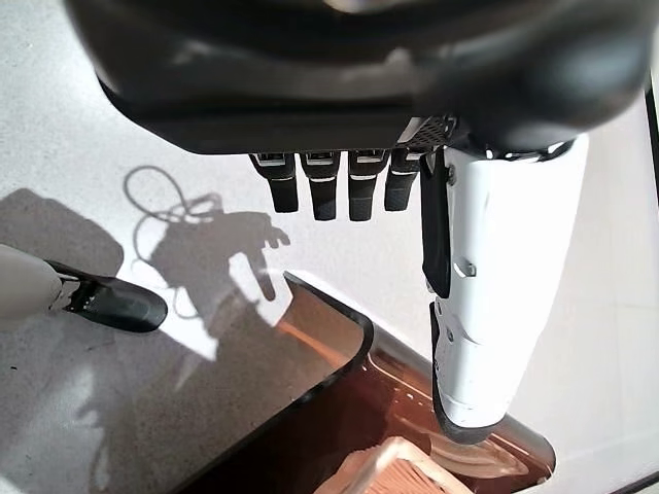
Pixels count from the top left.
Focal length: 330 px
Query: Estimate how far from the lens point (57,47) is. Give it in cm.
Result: 47.1 centimeters
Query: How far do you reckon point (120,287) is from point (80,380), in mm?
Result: 135 millimeters
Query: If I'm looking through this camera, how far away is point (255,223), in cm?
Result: 56.5 centimeters
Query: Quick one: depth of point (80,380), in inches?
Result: 17.4 inches
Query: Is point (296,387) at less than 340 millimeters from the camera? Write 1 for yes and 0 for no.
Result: 0
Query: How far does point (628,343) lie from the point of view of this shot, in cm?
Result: 100.1 centimeters
